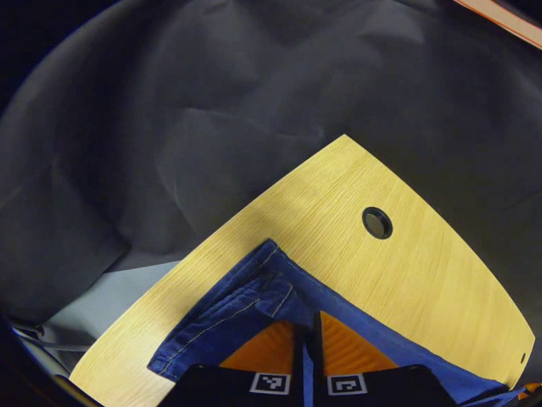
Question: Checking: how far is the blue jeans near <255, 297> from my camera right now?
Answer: I'd estimate 17.9 centimeters.

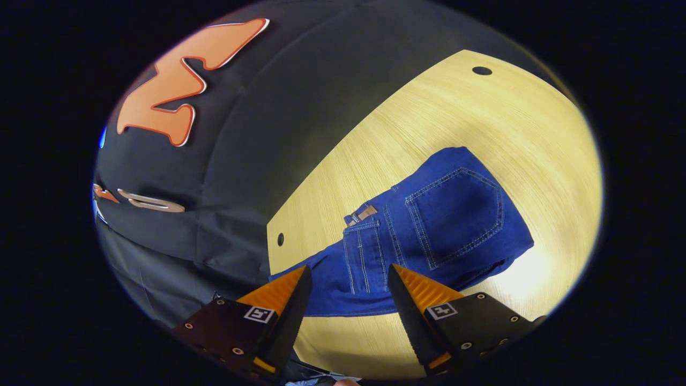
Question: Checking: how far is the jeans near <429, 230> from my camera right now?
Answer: I'd estimate 20.9 centimeters.

